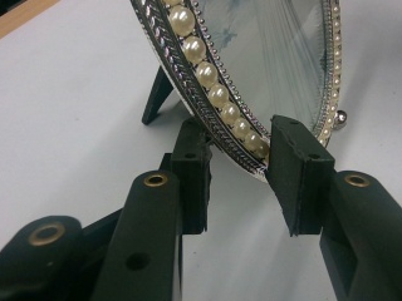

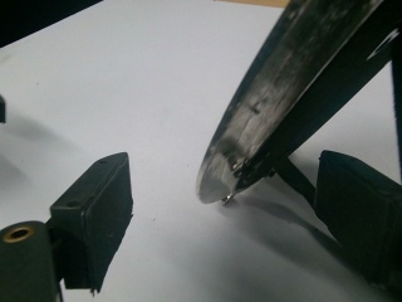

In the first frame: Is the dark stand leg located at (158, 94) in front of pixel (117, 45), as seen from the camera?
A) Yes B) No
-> A
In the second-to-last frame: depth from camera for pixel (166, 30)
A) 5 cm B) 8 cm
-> B
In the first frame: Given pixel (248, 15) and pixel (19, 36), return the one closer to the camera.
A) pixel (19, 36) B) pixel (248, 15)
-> B
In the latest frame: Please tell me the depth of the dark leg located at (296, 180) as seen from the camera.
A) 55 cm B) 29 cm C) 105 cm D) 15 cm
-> D
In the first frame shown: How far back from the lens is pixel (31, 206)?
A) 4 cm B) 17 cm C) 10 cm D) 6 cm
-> B
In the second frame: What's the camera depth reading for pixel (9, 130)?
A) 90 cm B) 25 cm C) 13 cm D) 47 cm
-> B
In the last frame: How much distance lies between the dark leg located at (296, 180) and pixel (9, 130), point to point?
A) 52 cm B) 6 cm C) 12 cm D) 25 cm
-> D
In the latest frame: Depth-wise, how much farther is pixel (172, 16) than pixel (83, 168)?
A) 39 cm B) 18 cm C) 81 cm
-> B
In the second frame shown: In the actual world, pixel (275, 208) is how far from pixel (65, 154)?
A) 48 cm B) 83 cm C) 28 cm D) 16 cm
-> D
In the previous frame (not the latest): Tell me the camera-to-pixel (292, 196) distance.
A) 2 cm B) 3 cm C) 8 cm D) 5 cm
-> C
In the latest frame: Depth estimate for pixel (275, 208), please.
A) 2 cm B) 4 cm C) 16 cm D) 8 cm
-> C
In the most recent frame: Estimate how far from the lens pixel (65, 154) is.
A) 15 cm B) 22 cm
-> B
